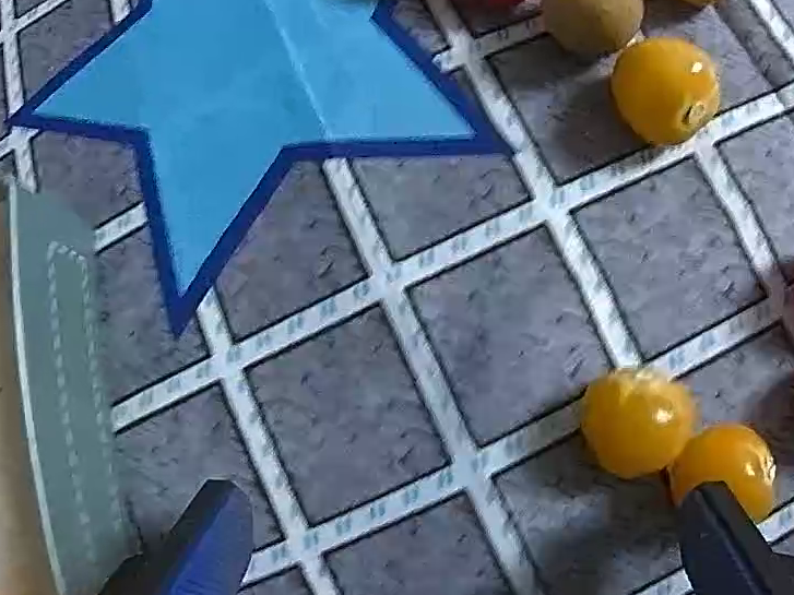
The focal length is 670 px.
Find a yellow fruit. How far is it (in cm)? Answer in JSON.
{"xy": [636, 414], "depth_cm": 12.2}
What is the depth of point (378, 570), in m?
0.133
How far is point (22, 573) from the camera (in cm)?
13.1
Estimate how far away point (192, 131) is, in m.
0.153
